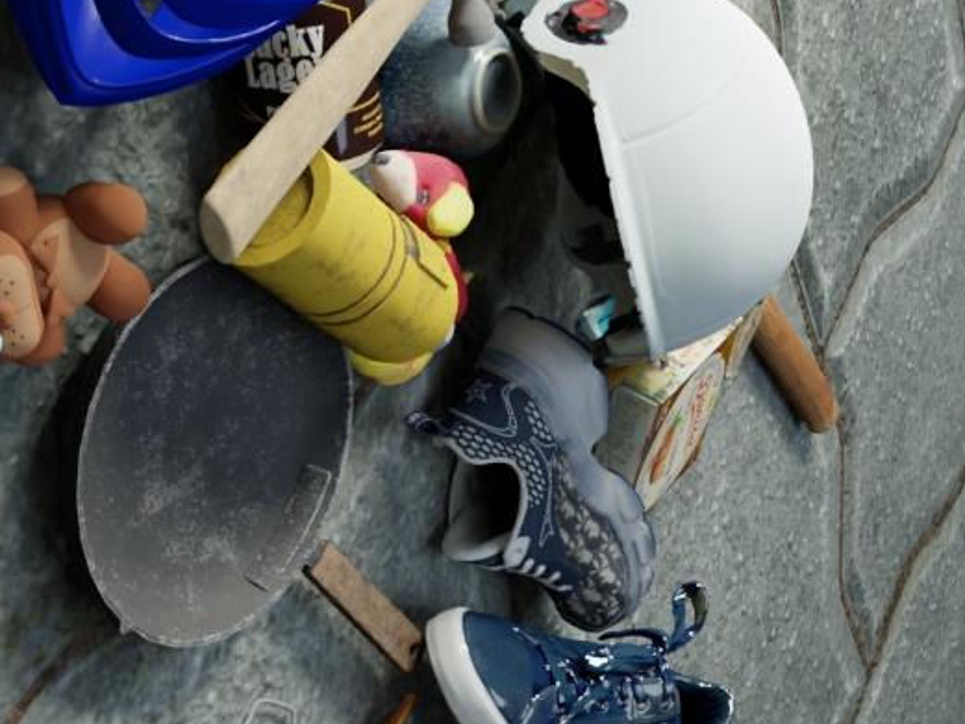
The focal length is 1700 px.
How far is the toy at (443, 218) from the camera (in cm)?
98.0
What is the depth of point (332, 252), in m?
0.828
